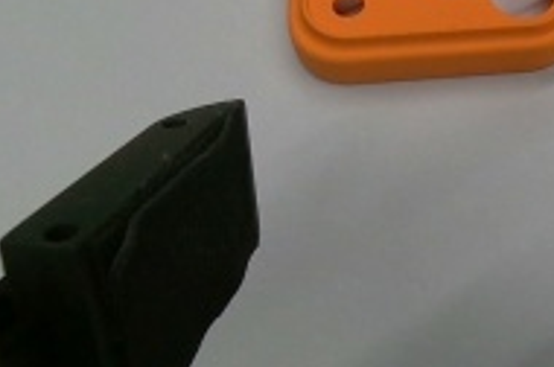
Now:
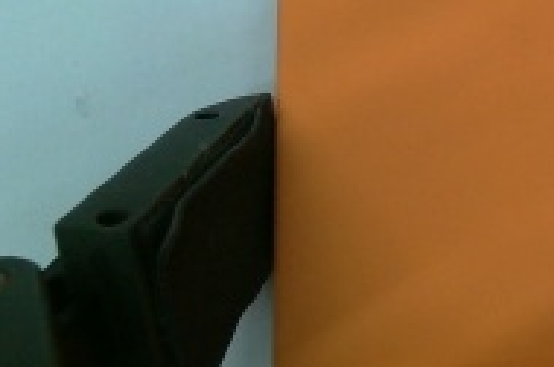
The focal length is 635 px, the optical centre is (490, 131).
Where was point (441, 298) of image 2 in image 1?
out of view
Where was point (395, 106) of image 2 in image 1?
out of view
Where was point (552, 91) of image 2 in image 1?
out of view
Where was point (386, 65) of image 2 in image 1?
out of view
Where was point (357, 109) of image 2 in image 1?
out of view
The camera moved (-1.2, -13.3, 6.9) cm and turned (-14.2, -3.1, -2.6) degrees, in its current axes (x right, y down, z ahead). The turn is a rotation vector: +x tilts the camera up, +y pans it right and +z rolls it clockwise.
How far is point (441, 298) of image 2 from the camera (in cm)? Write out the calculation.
Same point in image 1: out of view, so can't triangulate
Estimated depth ≈ 8.2 cm
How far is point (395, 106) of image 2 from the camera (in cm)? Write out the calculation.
Same point in image 1: out of view, so can't triangulate
Estimated depth ≈ 8.8 cm
